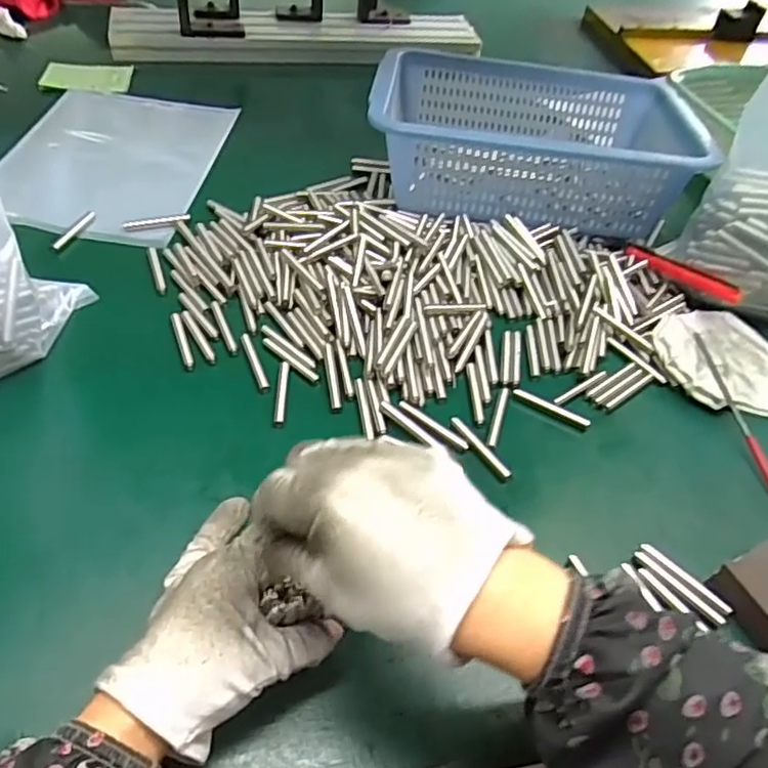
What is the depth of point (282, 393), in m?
0.461
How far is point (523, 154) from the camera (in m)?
0.611
